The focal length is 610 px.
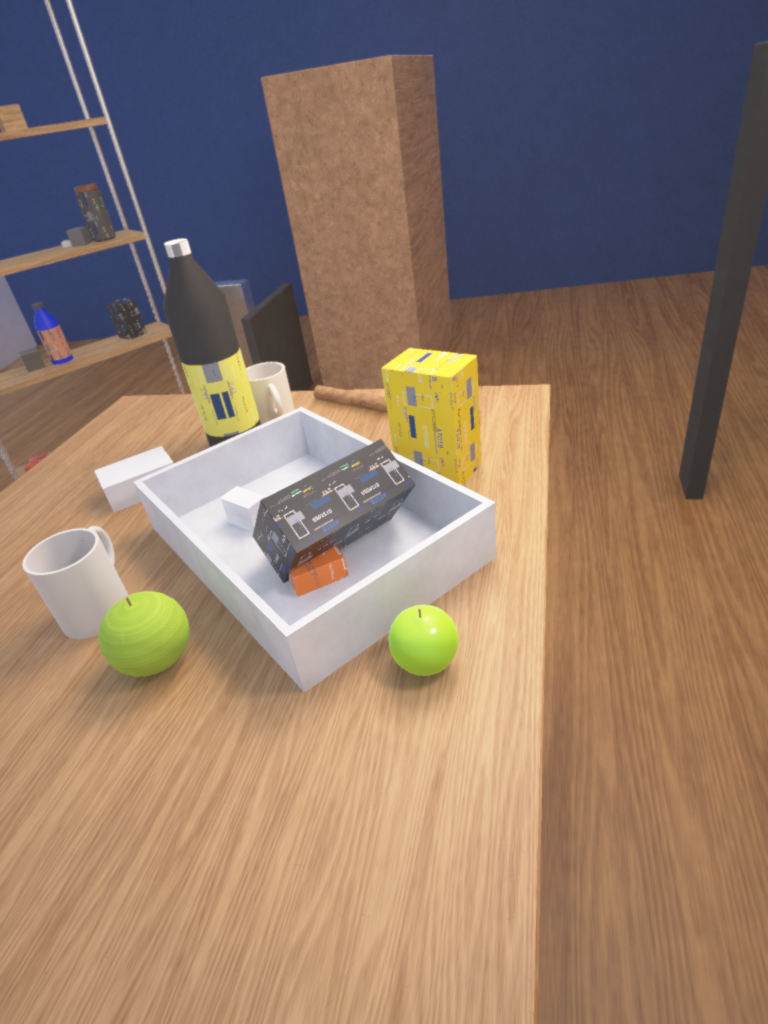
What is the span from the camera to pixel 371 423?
0.987 meters

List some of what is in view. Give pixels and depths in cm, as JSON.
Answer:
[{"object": "bottle", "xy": [208, 348], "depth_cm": 85.1}, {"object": "block", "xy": [242, 507], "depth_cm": 75.6}]

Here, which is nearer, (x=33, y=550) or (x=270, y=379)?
(x=33, y=550)

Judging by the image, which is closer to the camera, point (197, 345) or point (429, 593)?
point (429, 593)

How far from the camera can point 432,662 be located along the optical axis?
526mm

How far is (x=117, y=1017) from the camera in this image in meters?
0.375

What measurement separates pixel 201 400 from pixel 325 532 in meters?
0.397

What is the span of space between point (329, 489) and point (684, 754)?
3.551 feet

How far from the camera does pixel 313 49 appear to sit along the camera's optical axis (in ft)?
10.851

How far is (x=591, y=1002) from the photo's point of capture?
3.169 feet

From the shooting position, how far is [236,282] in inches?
117.65

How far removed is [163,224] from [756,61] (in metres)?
3.482

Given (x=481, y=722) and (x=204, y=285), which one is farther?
(x=204, y=285)

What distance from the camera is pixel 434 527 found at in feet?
2.405

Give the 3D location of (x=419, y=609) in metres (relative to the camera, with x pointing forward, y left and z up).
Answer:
(0.531, -0.031, -0.085)

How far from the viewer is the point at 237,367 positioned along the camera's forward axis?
89.1 centimetres

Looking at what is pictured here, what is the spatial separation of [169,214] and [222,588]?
12.999 feet

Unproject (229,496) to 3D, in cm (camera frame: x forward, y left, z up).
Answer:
(77.8, 19.9, 2.0)
